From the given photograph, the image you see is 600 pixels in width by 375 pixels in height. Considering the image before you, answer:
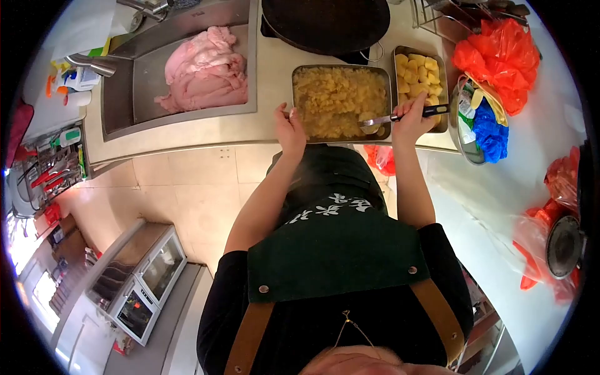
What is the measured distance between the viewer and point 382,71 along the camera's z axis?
1.322ft

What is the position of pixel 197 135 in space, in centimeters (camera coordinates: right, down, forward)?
(-28.7, -15.4, 47.9)

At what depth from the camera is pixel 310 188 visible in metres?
0.45

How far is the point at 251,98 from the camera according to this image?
1.492 feet

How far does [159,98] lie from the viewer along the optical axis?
564 millimetres

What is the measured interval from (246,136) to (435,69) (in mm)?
611

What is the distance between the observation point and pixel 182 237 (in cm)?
154.9

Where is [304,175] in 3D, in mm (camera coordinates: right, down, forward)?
(17, -36, 501)

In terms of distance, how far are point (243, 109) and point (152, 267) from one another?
5.526 feet

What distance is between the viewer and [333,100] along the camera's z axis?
43.8 centimetres

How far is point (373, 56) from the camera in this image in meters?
0.41

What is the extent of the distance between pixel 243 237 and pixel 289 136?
0.781 feet

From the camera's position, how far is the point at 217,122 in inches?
18.61

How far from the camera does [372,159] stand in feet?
3.58

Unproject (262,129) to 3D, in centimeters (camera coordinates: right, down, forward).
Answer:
(-9.5, -16.0, 48.8)
